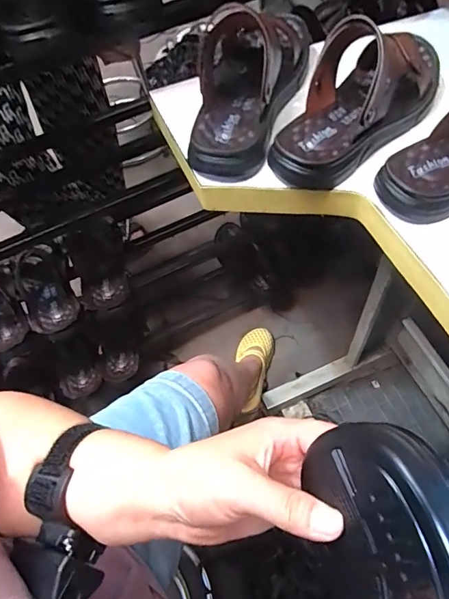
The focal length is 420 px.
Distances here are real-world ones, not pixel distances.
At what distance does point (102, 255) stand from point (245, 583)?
76.8 centimetres

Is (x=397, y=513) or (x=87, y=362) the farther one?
(x=87, y=362)

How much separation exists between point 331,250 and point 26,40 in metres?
0.81

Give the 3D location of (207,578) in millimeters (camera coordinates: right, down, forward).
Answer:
(-39, 633, 883)

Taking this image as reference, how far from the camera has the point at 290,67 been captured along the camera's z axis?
0.56 meters

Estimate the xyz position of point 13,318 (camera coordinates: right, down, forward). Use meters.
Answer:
(-0.409, 0.043, 0.853)

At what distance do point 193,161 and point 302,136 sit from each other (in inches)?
5.00

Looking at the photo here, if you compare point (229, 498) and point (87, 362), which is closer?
point (229, 498)

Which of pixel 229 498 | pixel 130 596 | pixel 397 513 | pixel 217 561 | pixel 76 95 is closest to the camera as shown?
pixel 397 513

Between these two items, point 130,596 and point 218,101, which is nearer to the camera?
point 130,596

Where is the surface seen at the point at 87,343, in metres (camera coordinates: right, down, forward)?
(-0.332, 0.113, 1.044)

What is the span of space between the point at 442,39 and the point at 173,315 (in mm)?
810

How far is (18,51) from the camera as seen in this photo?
0.51m

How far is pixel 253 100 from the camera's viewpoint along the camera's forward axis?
0.53 metres

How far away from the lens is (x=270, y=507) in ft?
0.65

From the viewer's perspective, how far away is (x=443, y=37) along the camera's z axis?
25.74 inches

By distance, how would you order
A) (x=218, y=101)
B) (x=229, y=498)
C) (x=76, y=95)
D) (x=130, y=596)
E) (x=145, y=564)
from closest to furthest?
(x=229, y=498), (x=130, y=596), (x=145, y=564), (x=218, y=101), (x=76, y=95)

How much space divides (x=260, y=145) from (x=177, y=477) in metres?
0.38

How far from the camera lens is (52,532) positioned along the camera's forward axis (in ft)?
0.90

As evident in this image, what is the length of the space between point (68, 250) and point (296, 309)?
2.032 feet

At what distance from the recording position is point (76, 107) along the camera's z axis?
3.527 feet

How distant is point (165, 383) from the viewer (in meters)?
0.64

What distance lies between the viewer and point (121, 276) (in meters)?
0.89
